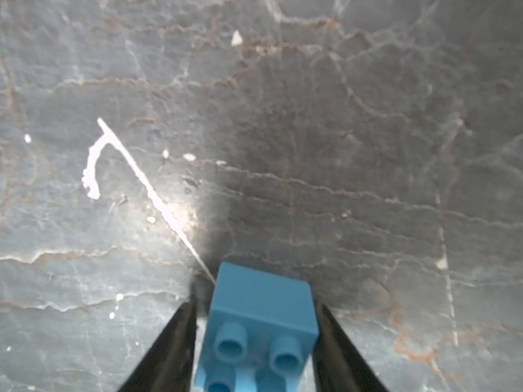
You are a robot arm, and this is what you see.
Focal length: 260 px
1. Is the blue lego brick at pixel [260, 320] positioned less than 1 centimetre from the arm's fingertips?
no
